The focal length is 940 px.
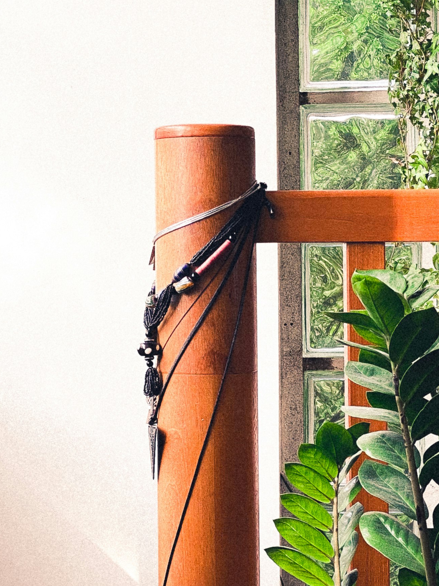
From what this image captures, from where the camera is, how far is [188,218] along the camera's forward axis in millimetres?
1013

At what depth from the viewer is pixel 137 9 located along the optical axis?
177cm

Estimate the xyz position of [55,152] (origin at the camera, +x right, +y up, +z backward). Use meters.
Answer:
(-0.32, 0.27, -1.78)

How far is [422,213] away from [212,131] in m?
0.25

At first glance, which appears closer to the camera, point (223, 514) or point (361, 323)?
point (361, 323)

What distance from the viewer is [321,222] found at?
1049 mm

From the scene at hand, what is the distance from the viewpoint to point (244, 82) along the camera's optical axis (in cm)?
178

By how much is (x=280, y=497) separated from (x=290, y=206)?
315mm

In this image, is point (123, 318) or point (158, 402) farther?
point (123, 318)

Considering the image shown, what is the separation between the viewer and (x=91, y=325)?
71.0 inches

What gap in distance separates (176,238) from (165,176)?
7 cm

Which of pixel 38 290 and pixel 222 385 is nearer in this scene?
pixel 222 385

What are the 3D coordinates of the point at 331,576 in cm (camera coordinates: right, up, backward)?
(10, -27, -91)

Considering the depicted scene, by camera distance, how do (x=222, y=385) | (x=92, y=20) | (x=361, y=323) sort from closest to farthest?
(x=361, y=323) → (x=222, y=385) → (x=92, y=20)

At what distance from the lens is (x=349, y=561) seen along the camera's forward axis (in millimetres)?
871

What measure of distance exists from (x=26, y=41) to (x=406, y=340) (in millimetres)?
1246

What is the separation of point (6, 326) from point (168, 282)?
2.83ft

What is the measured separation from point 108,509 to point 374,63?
103 centimetres

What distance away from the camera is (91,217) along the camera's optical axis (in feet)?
5.88

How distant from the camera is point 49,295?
1.80 meters

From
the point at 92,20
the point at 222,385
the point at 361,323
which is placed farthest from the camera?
the point at 92,20

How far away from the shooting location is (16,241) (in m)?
1.79

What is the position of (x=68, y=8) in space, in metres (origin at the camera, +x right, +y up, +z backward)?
(-0.29, 0.54, -1.77)
